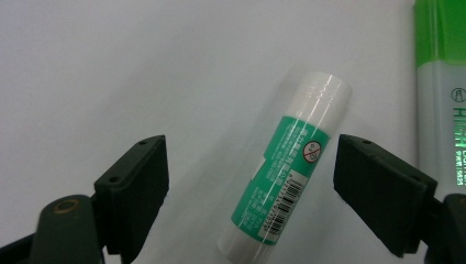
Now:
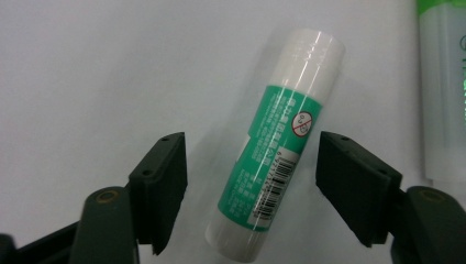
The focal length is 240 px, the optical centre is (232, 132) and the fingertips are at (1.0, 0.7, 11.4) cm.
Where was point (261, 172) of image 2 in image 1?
[273, 190]
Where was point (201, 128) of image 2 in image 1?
[220, 147]
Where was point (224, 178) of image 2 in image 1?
[239, 193]
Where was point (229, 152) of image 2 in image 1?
[244, 170]
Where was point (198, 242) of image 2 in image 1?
[209, 250]
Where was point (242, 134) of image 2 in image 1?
[258, 156]
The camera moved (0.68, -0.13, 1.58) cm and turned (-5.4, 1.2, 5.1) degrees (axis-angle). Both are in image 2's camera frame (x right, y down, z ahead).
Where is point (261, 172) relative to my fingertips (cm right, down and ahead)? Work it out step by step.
Same point in image 1: (273, 190)
Lens distortion: small
Without the rotation = (273, 190) rotated by (5.4, -1.2, -5.1) degrees = (271, 163)
Parallax in x = 271 - 261 = 10 px
Pixels from centre = 271 - 232 = 39 px
Depth = (focal length * move right - pixels from centre * move ahead) / parallax = (240 * 0.68 - 39 * 1.58) / 10 = (163.2 - 61.62) / 10 = 101.58 / 10 = 10.2 cm
Right of the camera = (x - centre x) * depth / focal length = (261 - 232) * 10.2 / 240 = 1.2 cm
Down from the camera = (y - centre y) * depth / focal length = (172 - 132) * 10.2 / 240 = 1.7 cm
From the fingertips = (right, down, depth) - fingertips = (1.2, 1.7, 10.2) - (1.0, 0.7, 11.4) = (0.2, 1.0, -1.2) cm
Between the fingers? yes
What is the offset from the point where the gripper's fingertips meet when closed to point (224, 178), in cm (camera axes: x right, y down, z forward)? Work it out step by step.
Same point in image 1: (239, 193)
Lens distortion: small
Without the rotation = (239, 193) rotated by (5.4, -1.2, -5.1) degrees = (238, 169)
Parallax in x = 238 - 224 = 14 px
Pixels from centre = 238 - 232 = 6 px
Depth = (focal length * move right - pixels from centre * move ahead) / parallax = (240 * 0.68 - 6 * 1.58) / 14 = (163.2 - 9.48) / 14 = 153.72 / 14 = 11.0 cm
Right of the camera = (x - centre x) * depth / focal length = (224 - 232) * 11.0 / 240 = -0.4 cm
Down from the camera = (y - centre y) * depth / focal length = (178 - 132) * 11.0 / 240 = 2.1 cm
From the fingertips = (right, down, depth) - fingertips = (-0.4, 2.1, 11.0) - (1.0, 0.7, 11.4) = (-1.4, 1.4, -0.4) cm
Between the fingers? maybe
